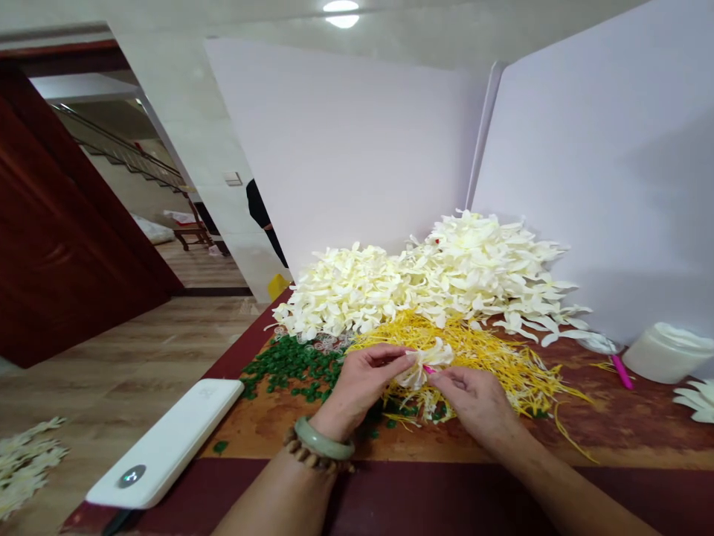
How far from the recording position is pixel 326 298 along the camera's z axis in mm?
470

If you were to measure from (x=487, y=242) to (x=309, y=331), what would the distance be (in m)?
0.402

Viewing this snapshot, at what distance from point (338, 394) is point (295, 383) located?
170 mm

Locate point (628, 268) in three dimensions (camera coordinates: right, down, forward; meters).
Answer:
(0.781, 0.000, 0.574)

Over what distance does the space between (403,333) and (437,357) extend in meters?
0.090

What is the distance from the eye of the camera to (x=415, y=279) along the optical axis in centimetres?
53.1

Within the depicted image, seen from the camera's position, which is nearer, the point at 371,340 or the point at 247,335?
the point at 371,340

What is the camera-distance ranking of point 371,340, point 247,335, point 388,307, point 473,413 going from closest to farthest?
point 473,413 → point 371,340 → point 388,307 → point 247,335

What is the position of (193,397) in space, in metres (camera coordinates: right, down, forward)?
(-0.223, 0.236, 0.353)

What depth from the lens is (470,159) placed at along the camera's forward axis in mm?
531

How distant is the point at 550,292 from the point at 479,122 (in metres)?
0.509

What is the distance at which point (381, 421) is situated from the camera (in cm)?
30.0

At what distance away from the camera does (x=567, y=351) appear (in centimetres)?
36.2

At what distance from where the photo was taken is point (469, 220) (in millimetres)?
466

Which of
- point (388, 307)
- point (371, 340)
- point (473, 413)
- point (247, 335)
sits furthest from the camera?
point (247, 335)

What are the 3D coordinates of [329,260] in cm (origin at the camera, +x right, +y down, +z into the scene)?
(-5.6, -2.0, 50.7)

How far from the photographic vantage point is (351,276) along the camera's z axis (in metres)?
0.479

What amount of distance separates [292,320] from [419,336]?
0.269 meters

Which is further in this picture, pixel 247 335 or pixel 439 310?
pixel 247 335

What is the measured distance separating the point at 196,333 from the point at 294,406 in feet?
6.568

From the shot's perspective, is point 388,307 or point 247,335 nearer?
point 388,307

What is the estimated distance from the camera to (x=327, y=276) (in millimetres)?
495

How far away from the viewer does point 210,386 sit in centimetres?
36.7
